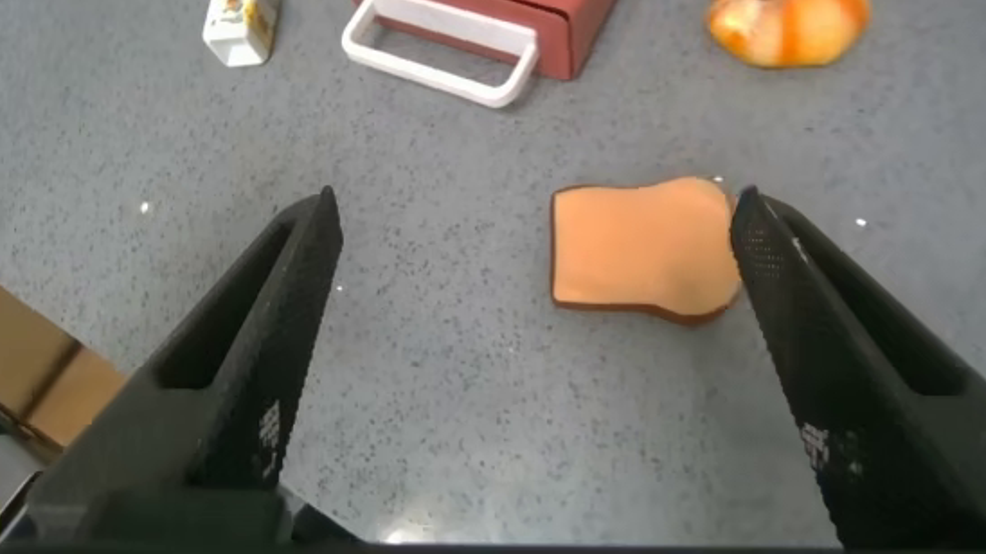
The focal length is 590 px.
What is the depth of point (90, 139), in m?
0.512
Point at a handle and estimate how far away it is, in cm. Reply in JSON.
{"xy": [436, 17], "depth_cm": 44.0}
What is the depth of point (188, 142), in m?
0.493
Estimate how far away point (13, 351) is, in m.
0.483
